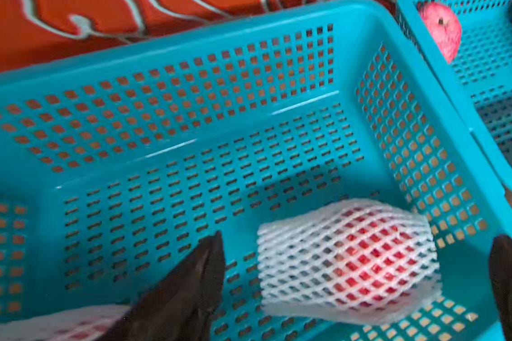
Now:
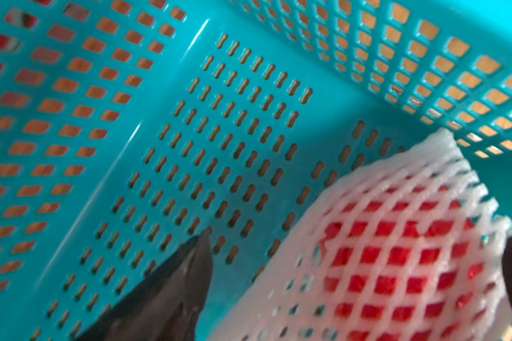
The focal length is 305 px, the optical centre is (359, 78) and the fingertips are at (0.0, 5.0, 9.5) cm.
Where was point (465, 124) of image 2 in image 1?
[434, 219]
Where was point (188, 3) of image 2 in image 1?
[336, 79]
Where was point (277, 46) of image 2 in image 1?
[360, 125]
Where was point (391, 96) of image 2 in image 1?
[403, 185]
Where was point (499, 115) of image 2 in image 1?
[452, 213]
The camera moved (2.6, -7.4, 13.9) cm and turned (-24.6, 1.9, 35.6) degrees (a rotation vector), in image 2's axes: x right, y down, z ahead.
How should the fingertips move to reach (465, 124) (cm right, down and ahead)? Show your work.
Match in image 1: (434, 219)
Lens distortion: small, but non-square pixels can throw off triangulation
Estimated depth ≈ 14.3 cm
Right of the camera ≈ 5.0 cm
Down from the camera ≈ 2.0 cm
Offset = (right, down, depth) - fingertips = (5.0, 2.0, 14.3) - (0.0, 5.0, 9.5) = (5.0, -3.0, 4.8) cm
Between the fingers? no
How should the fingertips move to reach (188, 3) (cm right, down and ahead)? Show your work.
Match in image 1: (336, 79)
Lens distortion: small
With the camera's turn undone = (336, 79) rotated by (24.6, -1.9, -35.6) degrees = (287, -33)
Disparity in x = 287 - 188 = 99 px
Pixels from centre = 287 - 359 = -72 px
Depth = (focal length × move right - pixels from centre × move ahead) / disparity = (305 × 2.6 - (-72) × 13.9) / 99 = (793 - (-1000.8)) / 99 = 1793.8 / 99 = 18.1 cm
Right of the camera ≈ -10.2 cm
Down from the camera ≈ -4.2 cm
Offset = (right, down, depth) - fingertips = (-10.2, -4.2, 18.1) - (0.0, 5.0, 9.5) = (-10.2, -9.2, 8.6) cm
Between the fingers? no
